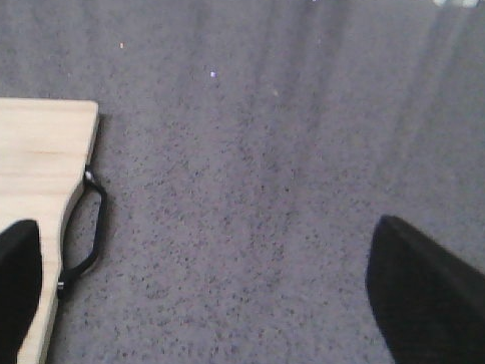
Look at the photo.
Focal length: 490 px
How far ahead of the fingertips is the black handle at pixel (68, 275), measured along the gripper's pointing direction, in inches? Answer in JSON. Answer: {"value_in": 6.4}
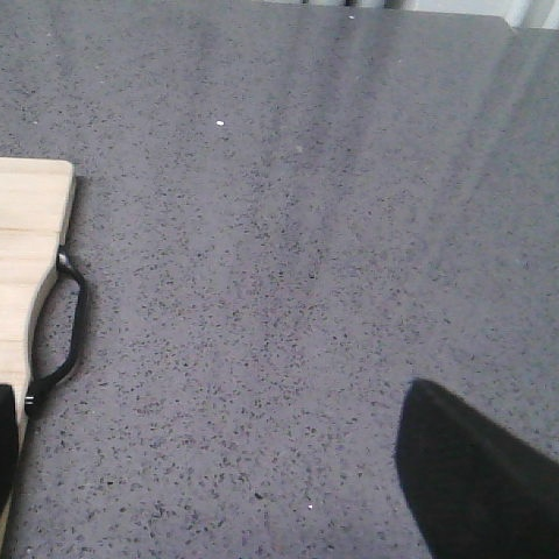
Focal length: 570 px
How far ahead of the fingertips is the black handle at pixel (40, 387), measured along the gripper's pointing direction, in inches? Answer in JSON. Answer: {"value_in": 6.2}
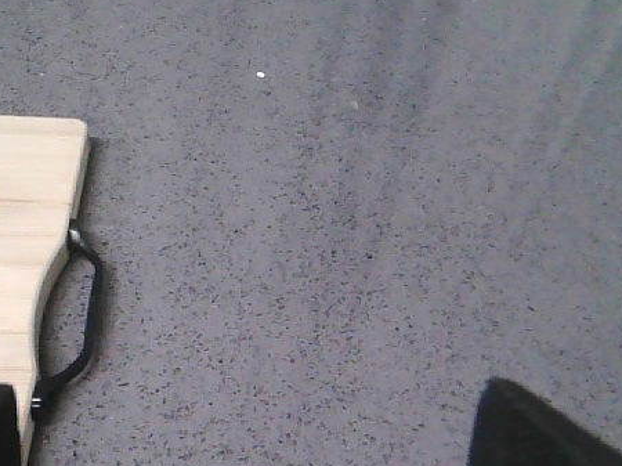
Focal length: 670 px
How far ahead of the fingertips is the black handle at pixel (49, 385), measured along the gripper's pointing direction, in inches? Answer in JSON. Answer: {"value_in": 6.2}
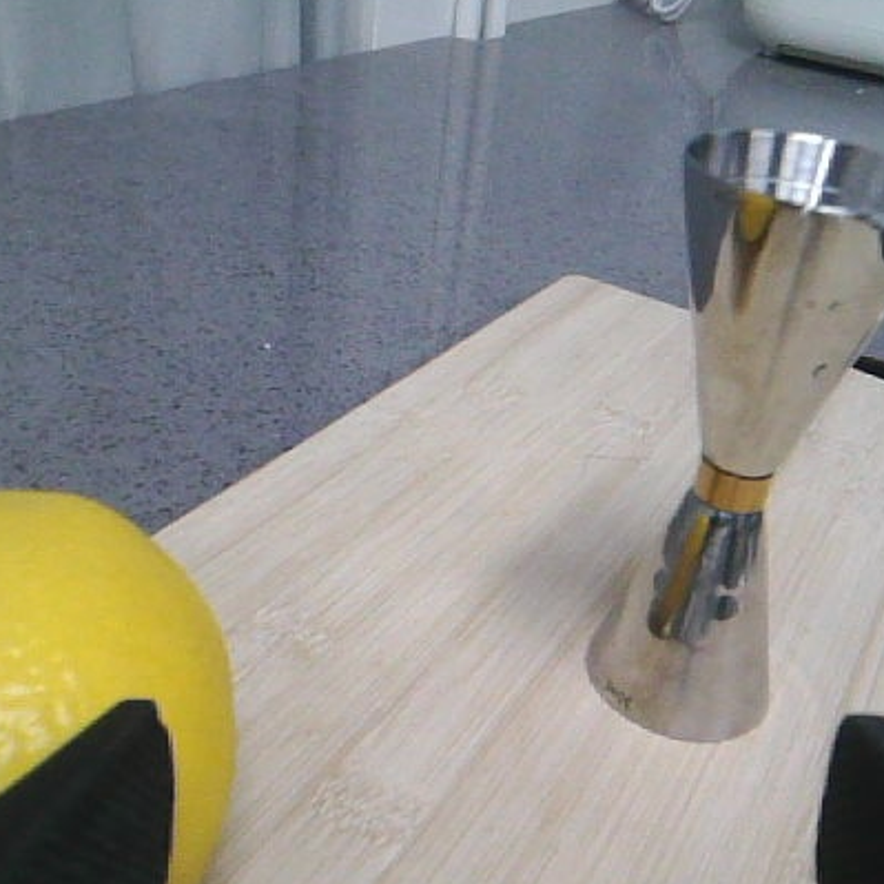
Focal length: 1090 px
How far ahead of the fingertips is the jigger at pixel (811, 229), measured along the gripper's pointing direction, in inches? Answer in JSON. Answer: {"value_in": 2.9}
